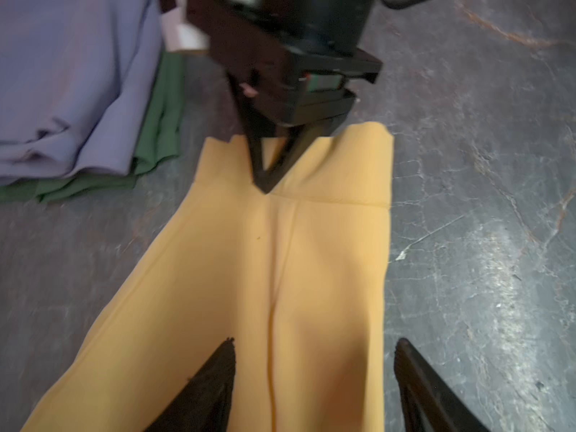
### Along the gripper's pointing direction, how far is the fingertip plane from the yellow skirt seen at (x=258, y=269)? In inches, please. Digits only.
3.0

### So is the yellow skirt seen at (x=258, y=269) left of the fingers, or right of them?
left

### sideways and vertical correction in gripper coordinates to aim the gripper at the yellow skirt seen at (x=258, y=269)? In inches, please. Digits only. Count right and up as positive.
-1.6, -0.9

